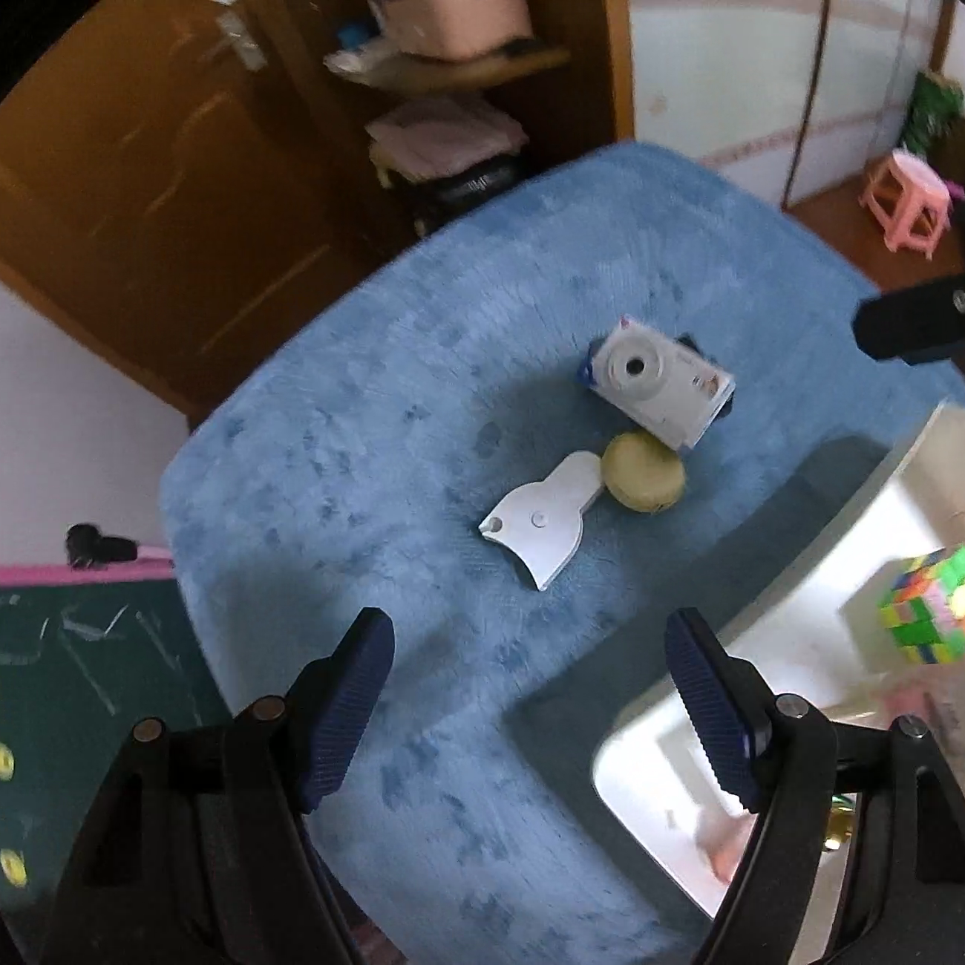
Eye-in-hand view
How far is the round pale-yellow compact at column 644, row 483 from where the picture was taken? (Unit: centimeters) 25.5 centimeters
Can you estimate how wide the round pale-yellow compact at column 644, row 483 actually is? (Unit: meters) 0.053 meters
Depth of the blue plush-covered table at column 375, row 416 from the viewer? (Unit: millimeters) 322 millimeters
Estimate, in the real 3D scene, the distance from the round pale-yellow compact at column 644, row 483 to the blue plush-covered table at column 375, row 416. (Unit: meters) 0.198 meters
